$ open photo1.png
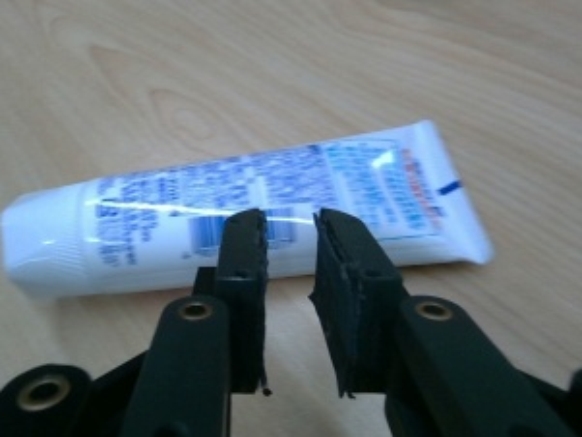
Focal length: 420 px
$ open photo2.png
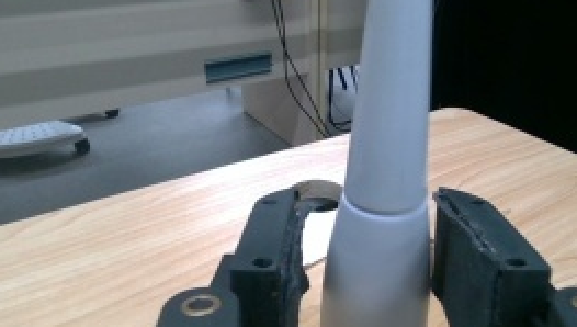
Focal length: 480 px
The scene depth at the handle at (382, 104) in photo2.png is 84mm.
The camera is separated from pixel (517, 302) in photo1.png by 143mm.
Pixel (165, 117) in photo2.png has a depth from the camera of 1928mm.
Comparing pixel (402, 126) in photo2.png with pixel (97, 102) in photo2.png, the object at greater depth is pixel (97, 102) in photo2.png.
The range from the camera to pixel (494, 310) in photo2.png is 72mm.
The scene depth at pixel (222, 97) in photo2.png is 2112mm.
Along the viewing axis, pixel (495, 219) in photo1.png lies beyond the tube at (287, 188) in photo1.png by 22mm.
